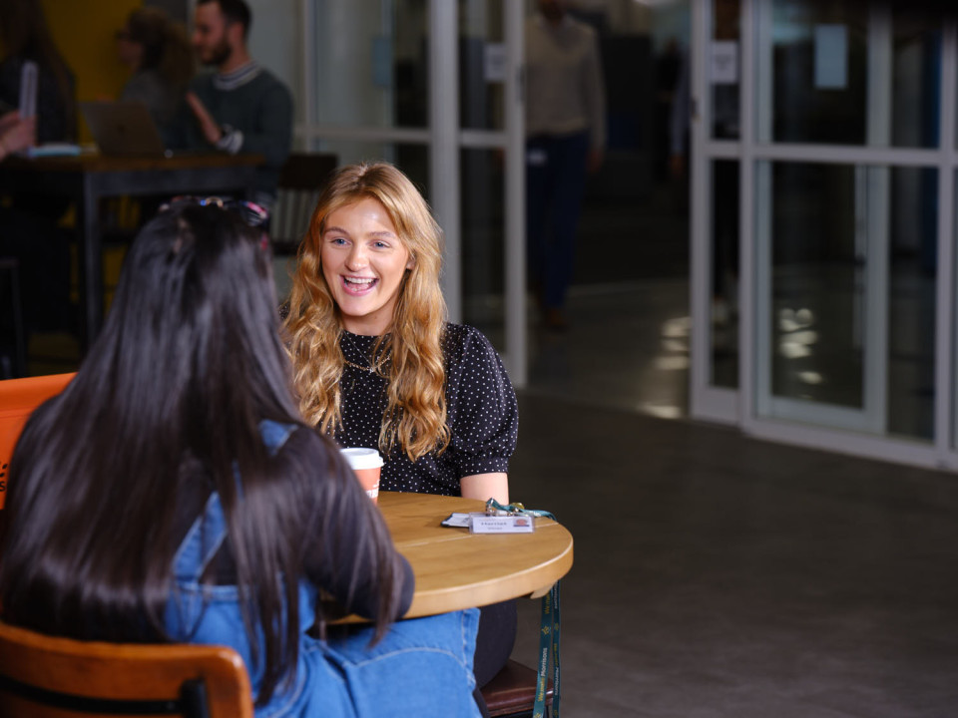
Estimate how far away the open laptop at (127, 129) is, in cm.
557.4
